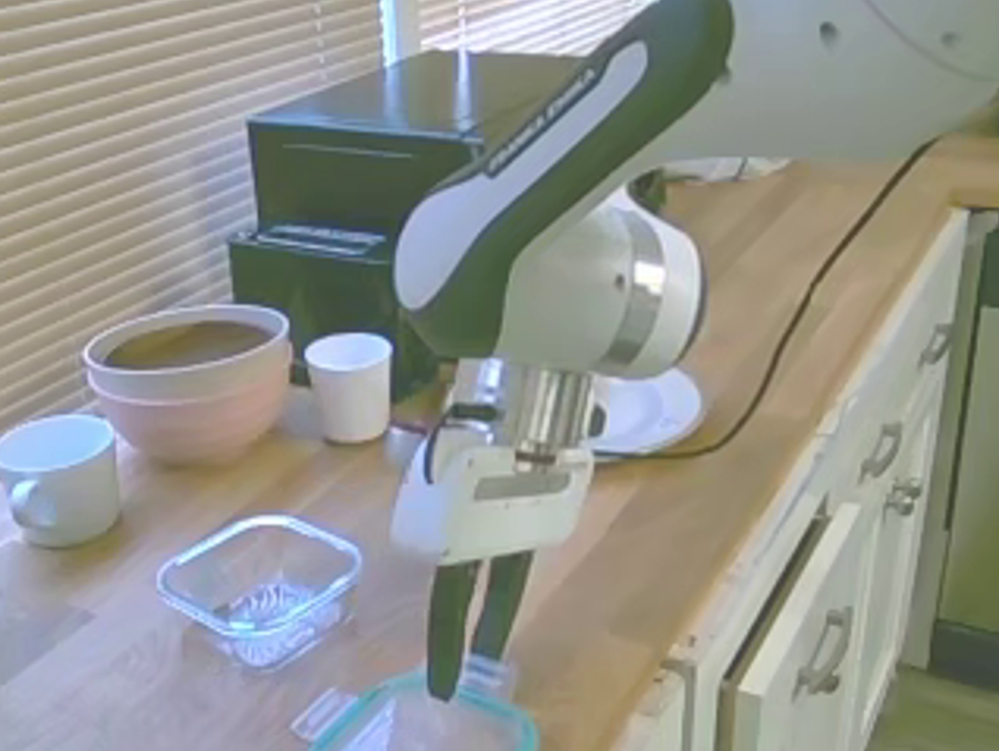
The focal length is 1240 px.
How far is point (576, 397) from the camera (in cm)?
78.6
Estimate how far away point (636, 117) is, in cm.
54.7
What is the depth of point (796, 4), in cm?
50.8
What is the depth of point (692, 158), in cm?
55.8
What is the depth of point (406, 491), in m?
0.745
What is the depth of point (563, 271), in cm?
66.0
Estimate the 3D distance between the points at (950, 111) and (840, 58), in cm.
5.3
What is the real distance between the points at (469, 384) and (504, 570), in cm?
14.4
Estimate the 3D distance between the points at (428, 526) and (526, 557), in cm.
14.1
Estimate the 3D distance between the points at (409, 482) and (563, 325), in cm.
14.2
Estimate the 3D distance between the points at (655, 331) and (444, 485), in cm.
15.1
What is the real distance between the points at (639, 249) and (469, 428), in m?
0.156
